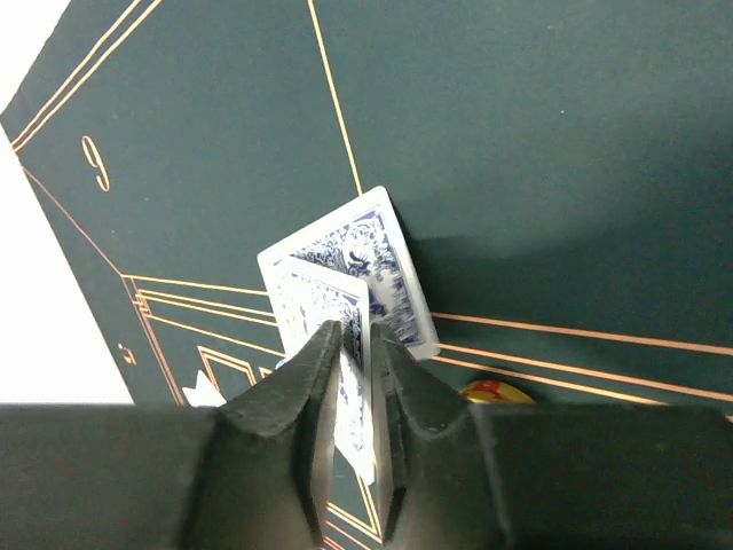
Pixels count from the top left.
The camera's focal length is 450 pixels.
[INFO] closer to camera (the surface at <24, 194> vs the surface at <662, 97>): surface at <662, 97>
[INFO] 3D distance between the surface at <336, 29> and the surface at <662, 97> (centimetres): 9.9
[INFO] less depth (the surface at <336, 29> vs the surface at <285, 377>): surface at <285, 377>
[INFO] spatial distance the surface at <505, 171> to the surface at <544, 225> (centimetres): 1.8
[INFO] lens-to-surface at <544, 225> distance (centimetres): 12.5
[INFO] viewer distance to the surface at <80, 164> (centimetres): 38.7
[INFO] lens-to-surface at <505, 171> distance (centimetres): 12.6
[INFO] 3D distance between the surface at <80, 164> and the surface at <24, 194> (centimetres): 28.3
